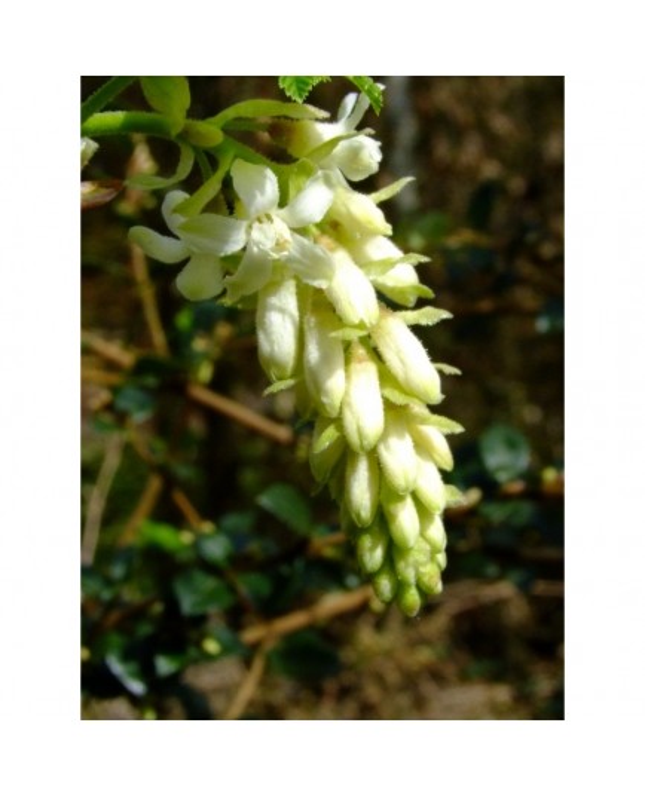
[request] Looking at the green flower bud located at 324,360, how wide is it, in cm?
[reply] about 0.4cm
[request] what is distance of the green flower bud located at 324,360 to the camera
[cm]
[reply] about 17.9cm
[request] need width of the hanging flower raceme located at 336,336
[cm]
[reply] about 1.8cm
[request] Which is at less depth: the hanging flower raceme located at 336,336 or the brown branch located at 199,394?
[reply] the hanging flower raceme
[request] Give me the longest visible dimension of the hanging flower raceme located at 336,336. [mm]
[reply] about 51mm
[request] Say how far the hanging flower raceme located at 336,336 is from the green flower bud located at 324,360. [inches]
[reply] about 0.1in
